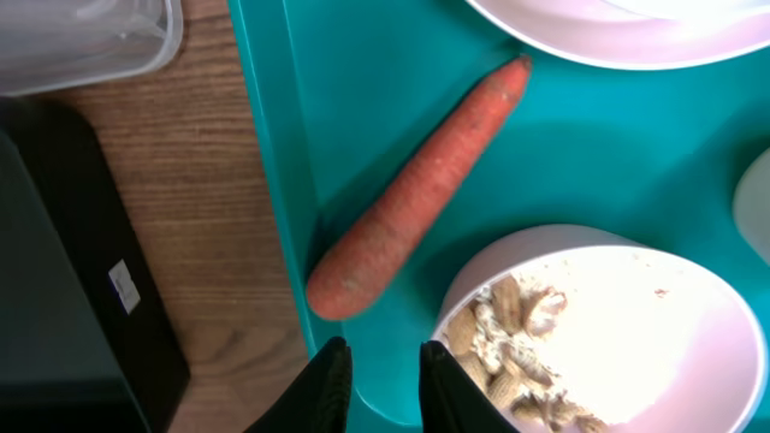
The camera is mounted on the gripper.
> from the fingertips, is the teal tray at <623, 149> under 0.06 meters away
No.
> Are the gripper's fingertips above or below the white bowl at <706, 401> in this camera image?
In the camera image, the gripper's fingertips are above the white bowl at <706, 401>.
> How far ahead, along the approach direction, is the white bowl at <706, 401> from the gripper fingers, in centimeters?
Approximately 3.0 centimeters.
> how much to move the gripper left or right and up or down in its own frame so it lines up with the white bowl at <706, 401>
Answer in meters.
Move the gripper 0.121 meters right and 0.053 meters down.
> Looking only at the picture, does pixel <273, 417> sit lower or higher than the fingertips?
In the picture, pixel <273, 417> appears lower than the fingertips.
